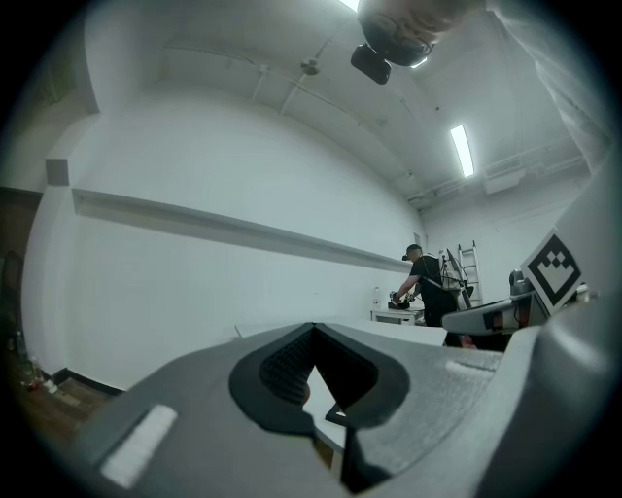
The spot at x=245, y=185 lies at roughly 3.3 ft from the camera.
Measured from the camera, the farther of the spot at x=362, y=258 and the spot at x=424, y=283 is the spot at x=362, y=258.
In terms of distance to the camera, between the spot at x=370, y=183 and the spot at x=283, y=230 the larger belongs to the spot at x=370, y=183.
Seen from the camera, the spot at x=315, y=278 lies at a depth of 4.3 ft.
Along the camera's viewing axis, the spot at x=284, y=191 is 3.9 ft out.
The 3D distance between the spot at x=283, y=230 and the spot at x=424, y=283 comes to 4.8 ft.
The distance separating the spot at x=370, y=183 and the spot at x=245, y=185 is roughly 5.8 ft.
